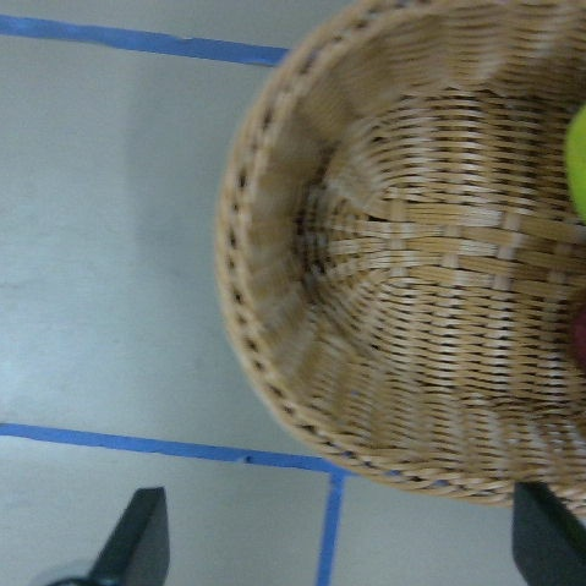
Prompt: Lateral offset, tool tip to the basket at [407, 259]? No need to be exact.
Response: Right: 51 mm

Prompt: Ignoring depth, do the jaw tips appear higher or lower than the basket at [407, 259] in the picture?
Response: Lower

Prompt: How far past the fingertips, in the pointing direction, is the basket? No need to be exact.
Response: Approx. 167 mm

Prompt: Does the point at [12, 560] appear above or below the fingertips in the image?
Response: Below

